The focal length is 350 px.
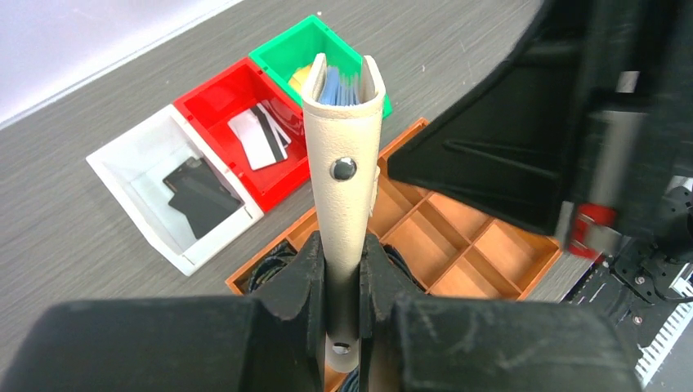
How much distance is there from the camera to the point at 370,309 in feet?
0.247

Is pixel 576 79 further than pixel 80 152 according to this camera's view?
No

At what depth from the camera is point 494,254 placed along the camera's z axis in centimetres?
48.8

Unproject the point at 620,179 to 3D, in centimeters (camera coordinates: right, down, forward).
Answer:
(7.8, -0.5, 9.9)

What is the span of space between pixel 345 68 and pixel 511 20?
36.1 centimetres

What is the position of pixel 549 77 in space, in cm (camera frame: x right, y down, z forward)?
(6.5, -3.9, 11.2)

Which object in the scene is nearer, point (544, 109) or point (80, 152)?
point (544, 109)

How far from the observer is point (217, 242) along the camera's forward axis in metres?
0.438

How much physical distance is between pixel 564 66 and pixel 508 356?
0.107 m

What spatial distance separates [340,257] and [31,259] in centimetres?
52.9

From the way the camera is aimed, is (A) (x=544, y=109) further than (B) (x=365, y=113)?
Yes

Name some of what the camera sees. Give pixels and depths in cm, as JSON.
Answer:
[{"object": "green bin", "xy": [287, 53], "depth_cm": 52.4}, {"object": "card holder", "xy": [343, 171], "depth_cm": 9.0}, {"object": "white bin", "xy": [143, 167], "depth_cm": 48.6}, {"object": "red bin", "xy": [216, 102], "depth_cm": 49.8}]

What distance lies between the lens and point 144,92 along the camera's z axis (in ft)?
1.781

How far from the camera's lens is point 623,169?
97 mm

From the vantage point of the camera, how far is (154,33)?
57.4 centimetres

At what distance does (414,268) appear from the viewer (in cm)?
47.5

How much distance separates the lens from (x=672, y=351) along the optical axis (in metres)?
0.462

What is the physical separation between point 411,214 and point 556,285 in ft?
0.734
